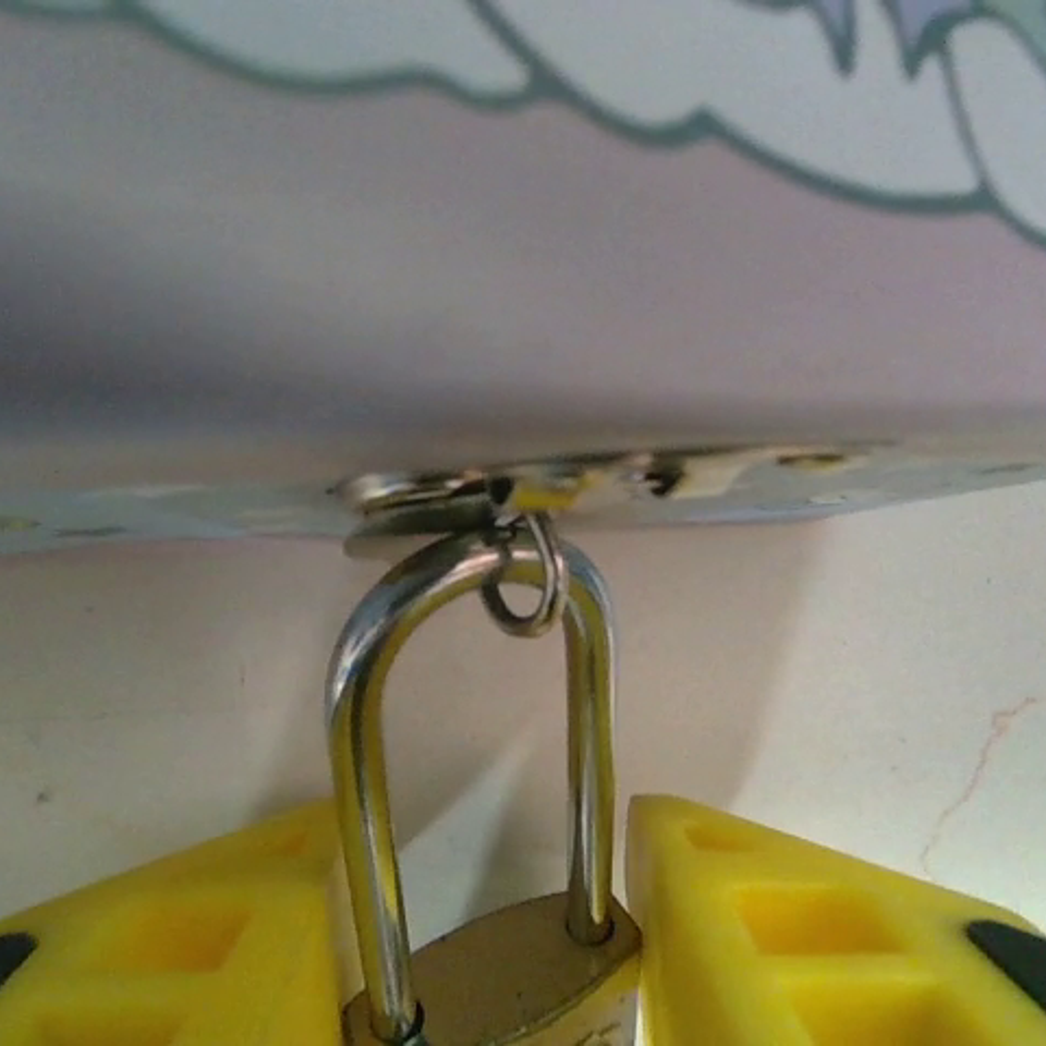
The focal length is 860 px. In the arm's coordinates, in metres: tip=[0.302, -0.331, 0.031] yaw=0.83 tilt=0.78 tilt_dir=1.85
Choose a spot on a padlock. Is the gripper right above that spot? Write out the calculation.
Padlock: at (493, 992)
Going straight down, the gripper lands at: (462, 823)
Offset right in the image ≈ -0.007 m (measured parallel to the ground, though from here the point appears right of the landing spot)
Offset up in the image ≈ -0.012 m
Image right, in the arm's axes = (cos(yaw), sin(yaw)) = (cos(0.83), sin(0.83)) = (0.675, 0.738)
Image up, in the arm's axes = (-sin(yaw), cos(yaw)) = (-0.738, 0.675)
Move = offset right × image right + offset up × image up = -0.007 × (0.675, 0.738) + (-0.012) × (-0.738, 0.675) = (0.004, -0.013) m
Target = tip + move = (0.302, -0.331) + (0.004, -0.013) = (0.306, -0.344) m
Distance to move = √(0.004² + (-0.013)²) = 0.014 m
Lined up (within 0.02 m)? 0.014 < 0.02, so yes
